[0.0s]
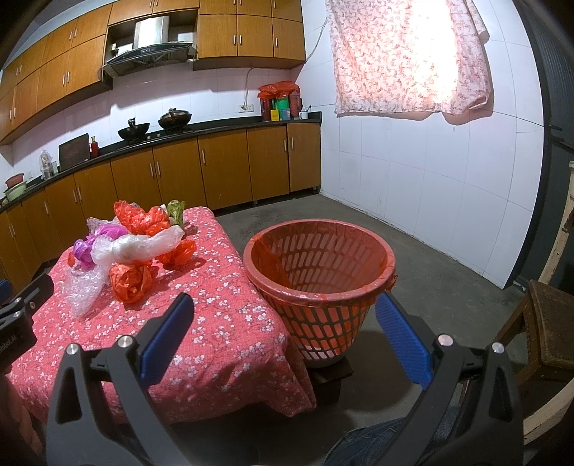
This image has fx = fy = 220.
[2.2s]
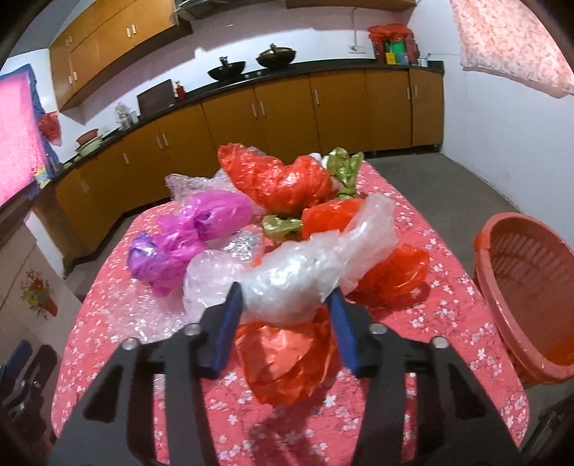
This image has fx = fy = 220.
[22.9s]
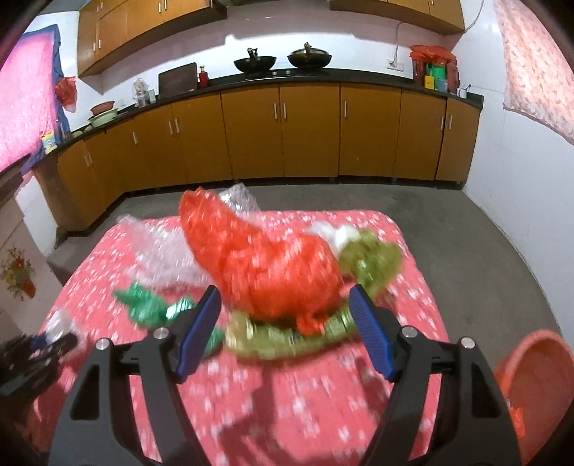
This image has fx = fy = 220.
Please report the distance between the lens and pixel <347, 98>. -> 45.6 in
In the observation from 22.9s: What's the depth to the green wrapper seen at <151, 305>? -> 6.6 in
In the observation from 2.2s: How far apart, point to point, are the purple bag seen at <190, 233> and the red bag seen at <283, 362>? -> 5.1 in
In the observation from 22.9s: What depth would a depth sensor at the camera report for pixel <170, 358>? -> 2.4 in
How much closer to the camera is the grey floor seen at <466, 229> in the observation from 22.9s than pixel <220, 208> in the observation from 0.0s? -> 32.8 in
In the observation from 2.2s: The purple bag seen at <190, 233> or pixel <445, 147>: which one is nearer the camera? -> The purple bag seen at <190, 233>
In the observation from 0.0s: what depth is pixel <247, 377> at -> 8.5 in
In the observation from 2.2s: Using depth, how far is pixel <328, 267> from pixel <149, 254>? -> 5.3 in
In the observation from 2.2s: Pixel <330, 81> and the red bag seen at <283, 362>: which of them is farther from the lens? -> Pixel <330, 81>
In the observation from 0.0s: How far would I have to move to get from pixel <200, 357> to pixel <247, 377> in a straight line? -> 2.3 in
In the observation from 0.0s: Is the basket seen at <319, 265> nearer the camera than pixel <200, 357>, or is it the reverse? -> Pixel <200, 357>
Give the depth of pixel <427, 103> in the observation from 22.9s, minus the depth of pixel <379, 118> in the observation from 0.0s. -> -10.6 in
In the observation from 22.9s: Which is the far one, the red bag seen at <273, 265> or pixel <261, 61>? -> Pixel <261, 61>
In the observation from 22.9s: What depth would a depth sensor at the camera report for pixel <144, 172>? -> 60.4 in
